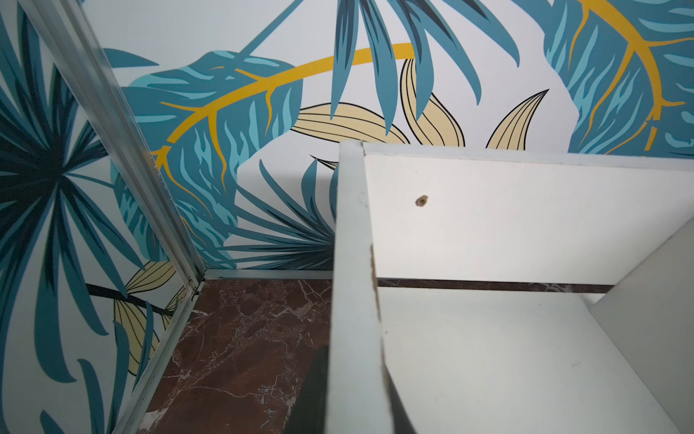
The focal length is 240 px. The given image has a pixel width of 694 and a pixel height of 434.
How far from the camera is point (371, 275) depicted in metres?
0.062

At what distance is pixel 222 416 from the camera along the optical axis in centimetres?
32.4

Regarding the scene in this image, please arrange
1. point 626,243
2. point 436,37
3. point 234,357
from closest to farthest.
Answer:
1. point 626,243
2. point 436,37
3. point 234,357

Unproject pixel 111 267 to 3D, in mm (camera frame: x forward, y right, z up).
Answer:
(338, -328, -67)

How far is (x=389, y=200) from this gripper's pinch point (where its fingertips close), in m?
0.067

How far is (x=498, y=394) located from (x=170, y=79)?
1.439 ft

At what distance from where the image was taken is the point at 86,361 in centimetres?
30.4

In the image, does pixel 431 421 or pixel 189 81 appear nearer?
pixel 431 421

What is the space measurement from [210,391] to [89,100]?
38.4 centimetres

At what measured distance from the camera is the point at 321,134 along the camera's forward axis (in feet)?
1.169

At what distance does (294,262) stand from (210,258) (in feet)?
0.559

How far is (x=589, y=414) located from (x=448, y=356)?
0.258 ft

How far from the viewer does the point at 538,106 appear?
34.6 centimetres

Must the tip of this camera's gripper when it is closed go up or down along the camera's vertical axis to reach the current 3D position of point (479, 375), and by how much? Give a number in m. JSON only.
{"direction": "down", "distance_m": 0.041}

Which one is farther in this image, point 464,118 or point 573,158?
point 464,118

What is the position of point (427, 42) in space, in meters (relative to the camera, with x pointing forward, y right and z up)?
(0.295, 0.098, 0.197)

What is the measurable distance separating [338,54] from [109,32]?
0.858 feet

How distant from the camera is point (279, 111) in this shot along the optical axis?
1.099ft

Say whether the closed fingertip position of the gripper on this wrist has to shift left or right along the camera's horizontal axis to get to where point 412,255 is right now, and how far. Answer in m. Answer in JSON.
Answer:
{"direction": "right", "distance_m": 0.040}

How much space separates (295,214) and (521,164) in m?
0.372

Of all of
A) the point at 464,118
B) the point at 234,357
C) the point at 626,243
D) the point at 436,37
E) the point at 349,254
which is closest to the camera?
the point at 349,254

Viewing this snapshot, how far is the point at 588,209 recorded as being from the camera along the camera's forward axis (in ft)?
0.422

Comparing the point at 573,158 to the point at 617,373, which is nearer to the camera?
the point at 573,158

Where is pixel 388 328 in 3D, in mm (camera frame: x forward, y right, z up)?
(165, 28, -71)

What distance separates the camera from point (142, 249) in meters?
0.390

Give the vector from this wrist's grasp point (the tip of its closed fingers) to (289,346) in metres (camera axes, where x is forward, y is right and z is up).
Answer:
(0.299, -0.092, -0.148)

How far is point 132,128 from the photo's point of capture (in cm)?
33.1
